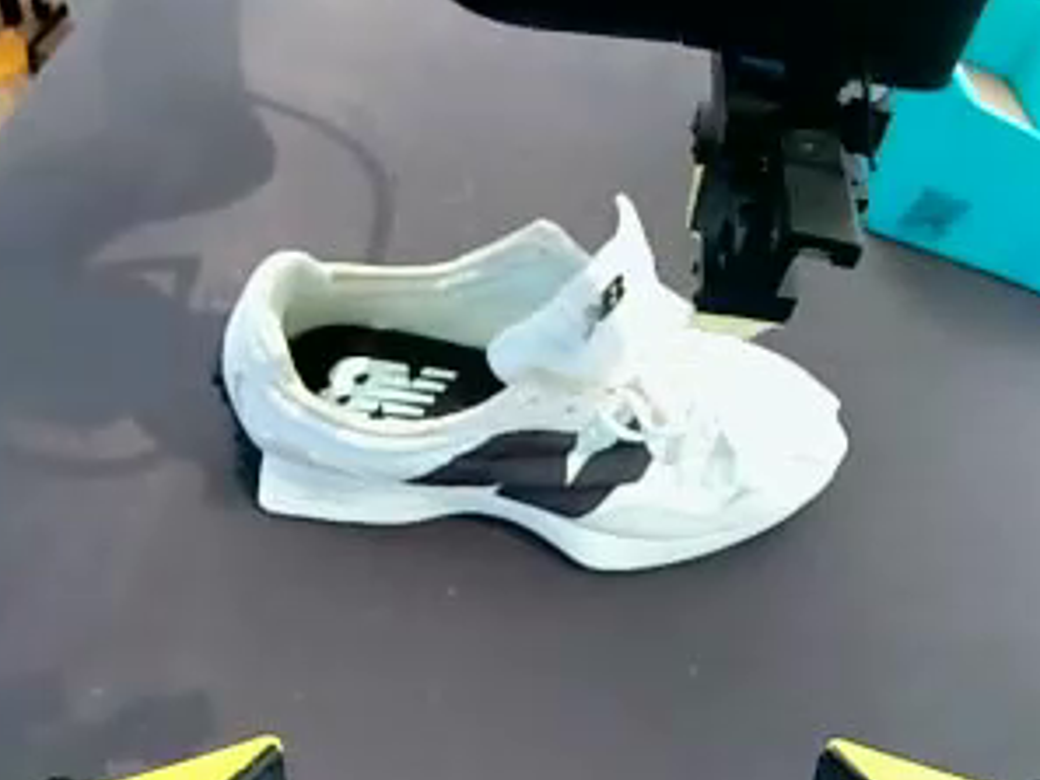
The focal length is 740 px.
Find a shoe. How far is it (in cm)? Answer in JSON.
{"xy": [530, 386], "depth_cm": 26.9}
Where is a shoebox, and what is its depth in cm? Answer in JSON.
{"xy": [1020, 169], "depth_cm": 39.5}
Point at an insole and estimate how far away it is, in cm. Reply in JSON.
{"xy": [383, 376], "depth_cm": 31.8}
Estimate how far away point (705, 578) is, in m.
0.36
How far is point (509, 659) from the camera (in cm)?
32.4
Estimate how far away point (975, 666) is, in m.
0.37
